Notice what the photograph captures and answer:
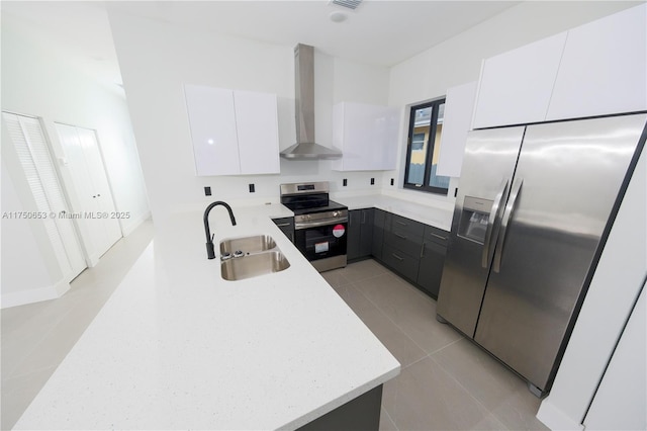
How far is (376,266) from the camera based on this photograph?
3.13m

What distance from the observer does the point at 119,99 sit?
4.71m

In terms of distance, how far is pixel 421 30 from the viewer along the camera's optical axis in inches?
89.6

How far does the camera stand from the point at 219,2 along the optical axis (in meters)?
1.86

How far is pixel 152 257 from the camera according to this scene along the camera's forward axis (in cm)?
137

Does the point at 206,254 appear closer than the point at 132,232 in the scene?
Yes

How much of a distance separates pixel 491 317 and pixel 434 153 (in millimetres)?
2004

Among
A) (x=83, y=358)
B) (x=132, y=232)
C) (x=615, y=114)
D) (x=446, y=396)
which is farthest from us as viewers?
(x=132, y=232)

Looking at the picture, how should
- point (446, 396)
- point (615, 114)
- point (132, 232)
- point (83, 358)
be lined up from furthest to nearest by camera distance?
1. point (132, 232)
2. point (446, 396)
3. point (615, 114)
4. point (83, 358)

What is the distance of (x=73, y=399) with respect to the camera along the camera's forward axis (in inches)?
22.4

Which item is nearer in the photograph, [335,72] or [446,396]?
[446,396]

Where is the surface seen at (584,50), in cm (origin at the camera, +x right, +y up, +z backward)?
(138, 87, -117)

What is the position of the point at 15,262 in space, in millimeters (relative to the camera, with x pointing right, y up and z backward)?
(-3118, -476, -2252)

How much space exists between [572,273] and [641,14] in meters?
1.26

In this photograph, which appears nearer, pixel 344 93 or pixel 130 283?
pixel 130 283

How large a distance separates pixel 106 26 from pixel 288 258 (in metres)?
2.98

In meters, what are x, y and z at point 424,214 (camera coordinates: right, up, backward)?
(1.15, 0.01, -2.54)

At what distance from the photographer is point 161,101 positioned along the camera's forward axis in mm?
2287

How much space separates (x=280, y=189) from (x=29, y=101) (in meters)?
2.71

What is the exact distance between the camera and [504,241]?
1500 mm

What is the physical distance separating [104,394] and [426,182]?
10.7ft

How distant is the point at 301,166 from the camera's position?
3.04m

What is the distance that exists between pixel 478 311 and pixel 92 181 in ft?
17.0
